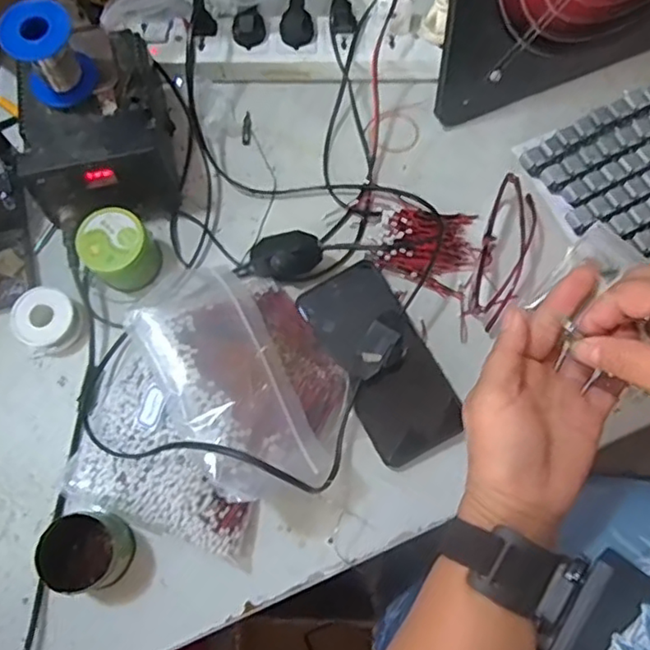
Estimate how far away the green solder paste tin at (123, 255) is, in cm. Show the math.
Edges: (86, 217), (151, 283)
Actual size ≈ 8.1 cm
Size in pixels = √((151 − 86)² + (283 − 217)²) = 93 px
Focal length ≈ 620 px
Depth = focal length × actual size ÷ size in pixels = 620 × 8.1 ÷ 93 = 54.0 cm
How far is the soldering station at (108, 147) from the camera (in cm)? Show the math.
Edges: (124, 30), (125, 209)
Actual size ≈ 15.8 cm
Size in pixels = √((125 − 124)² + (209 − 30)²) = 179 px
Depth = focal length × actual size ÷ size in pixels = 620 × 15.8 ÷ 179 = 54.7 cm
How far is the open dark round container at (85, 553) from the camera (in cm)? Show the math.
Edges: (34, 553), (135, 553)
Actual size ≈ 7.5 cm
Size in pixels = 135 − 34 = 101 px
Depth = focal length × actual size ÷ size in pixels = 620 × 7.5 ÷ 101 = 46.0 cm
